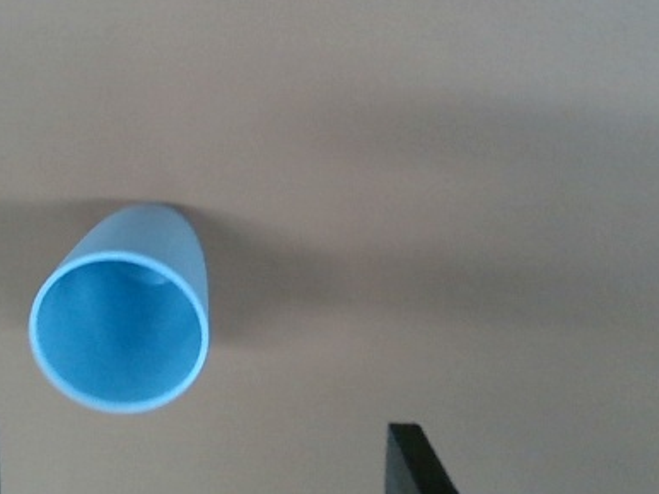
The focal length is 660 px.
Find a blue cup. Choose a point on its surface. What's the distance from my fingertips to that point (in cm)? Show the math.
Where the fingertips would meet: pixel (198, 438), depth ≈ 16.4 cm
Blue cup: pixel (118, 322), depth ≈ 35.6 cm
Ahead = object depth − fingertip depth = 35.6 − 16.4 = 19.2 cm
Right of the fingertips ≈ -5.5 cm
Down from the fingertips ≈ 0.7 cm
Straight-line distance = √(ahead² + right² + down²) = √(19.2² + (-5.5)² + 0.7²) = 20.0 cm
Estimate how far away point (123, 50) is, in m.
0.353
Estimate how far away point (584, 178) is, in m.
0.374
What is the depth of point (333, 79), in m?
0.357
